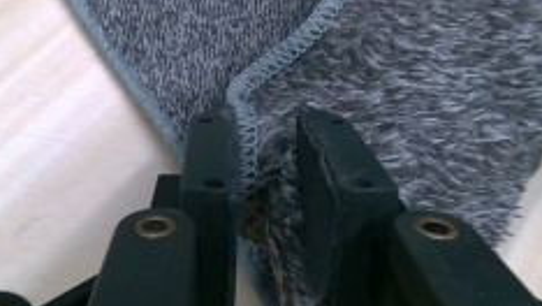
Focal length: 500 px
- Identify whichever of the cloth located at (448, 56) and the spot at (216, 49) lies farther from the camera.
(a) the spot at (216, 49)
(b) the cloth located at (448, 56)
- a
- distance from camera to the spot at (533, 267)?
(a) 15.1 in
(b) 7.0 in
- b
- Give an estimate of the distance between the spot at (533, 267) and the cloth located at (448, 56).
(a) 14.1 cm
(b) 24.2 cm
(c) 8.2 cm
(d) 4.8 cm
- c
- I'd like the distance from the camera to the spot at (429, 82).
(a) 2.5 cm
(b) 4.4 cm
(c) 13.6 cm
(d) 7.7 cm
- c
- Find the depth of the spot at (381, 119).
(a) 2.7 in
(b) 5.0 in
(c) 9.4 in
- b
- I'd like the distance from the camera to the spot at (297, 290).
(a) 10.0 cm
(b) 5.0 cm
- a
